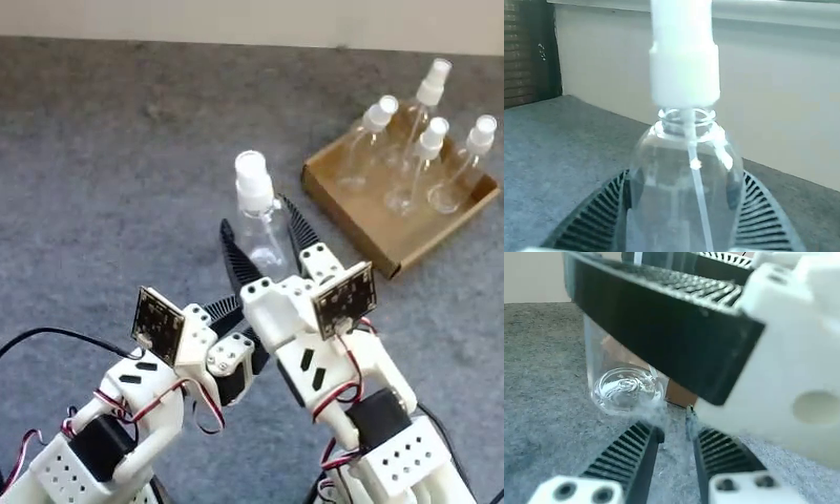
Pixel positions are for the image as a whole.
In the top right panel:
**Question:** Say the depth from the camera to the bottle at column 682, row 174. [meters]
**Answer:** 0.098 m from the camera.

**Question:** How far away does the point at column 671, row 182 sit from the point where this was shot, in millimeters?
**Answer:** Its depth is about 99 mm.

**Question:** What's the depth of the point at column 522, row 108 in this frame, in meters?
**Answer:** The point at column 522, row 108 sits about 0.654 m away.

